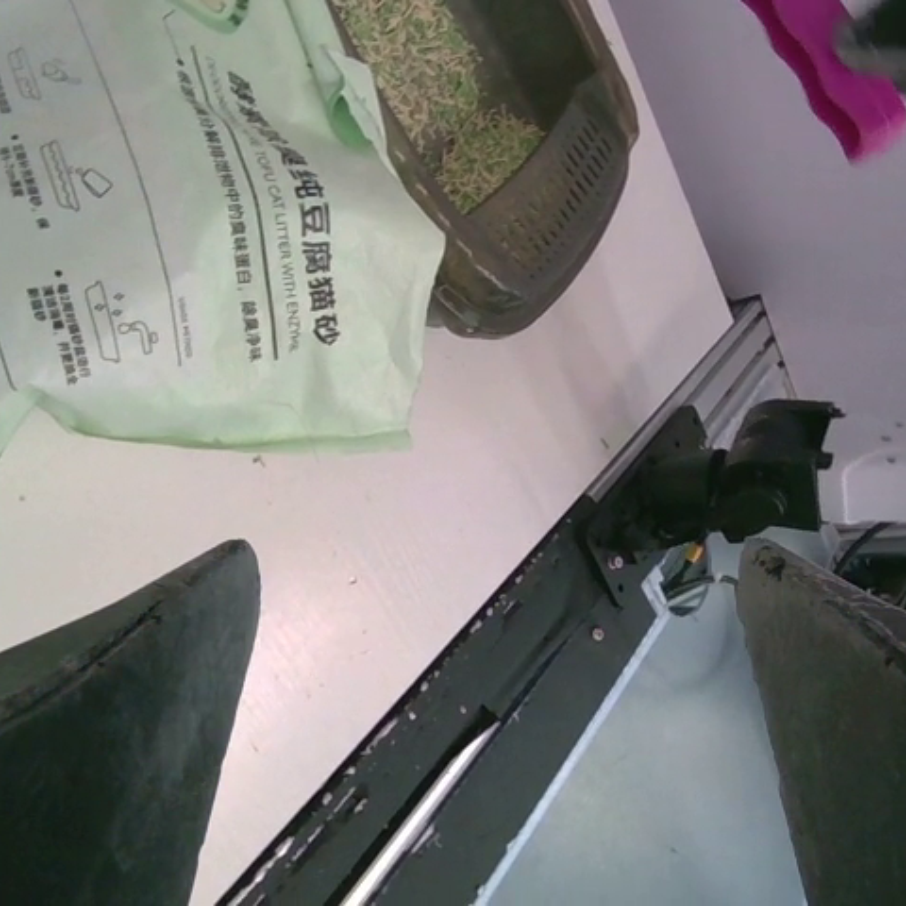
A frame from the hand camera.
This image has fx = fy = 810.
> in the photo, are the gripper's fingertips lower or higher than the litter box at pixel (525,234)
Lower.
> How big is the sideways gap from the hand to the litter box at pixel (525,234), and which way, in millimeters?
Right: 15 mm.
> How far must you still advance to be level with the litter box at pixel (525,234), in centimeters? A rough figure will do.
31 cm.
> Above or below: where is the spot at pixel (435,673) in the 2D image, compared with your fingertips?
Below.
